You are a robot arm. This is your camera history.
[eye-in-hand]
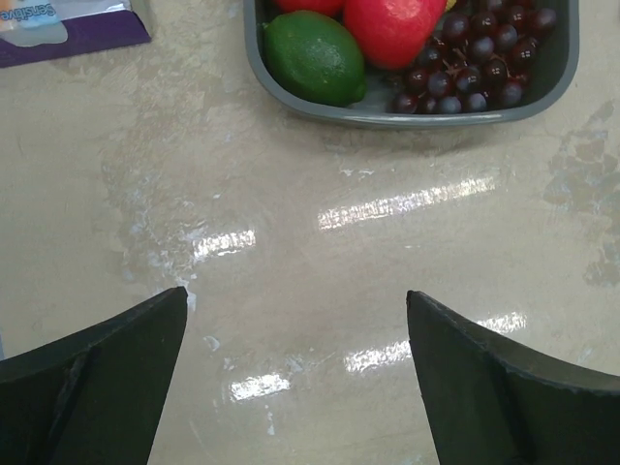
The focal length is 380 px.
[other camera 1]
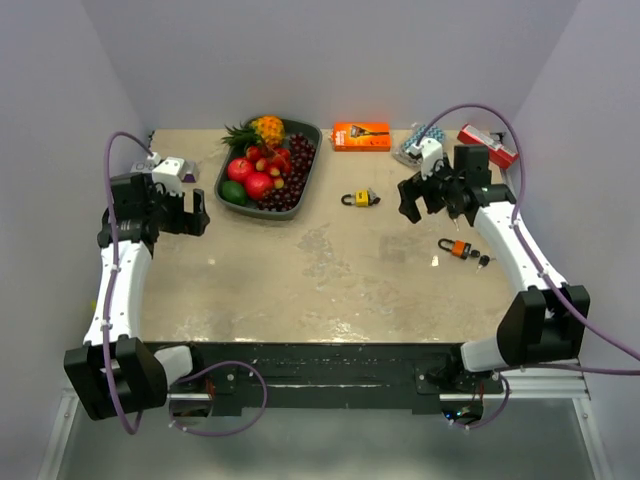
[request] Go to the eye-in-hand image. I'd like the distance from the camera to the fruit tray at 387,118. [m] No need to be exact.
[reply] 0.27 metres
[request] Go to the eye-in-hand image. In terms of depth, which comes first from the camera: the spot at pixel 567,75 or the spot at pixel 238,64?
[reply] The spot at pixel 567,75
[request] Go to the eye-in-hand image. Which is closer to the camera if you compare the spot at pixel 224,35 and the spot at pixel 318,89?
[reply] The spot at pixel 318,89
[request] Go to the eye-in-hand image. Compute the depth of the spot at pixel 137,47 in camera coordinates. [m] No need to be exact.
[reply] 0.33 metres
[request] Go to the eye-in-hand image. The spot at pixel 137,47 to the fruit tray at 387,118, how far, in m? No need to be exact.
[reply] 0.23 metres
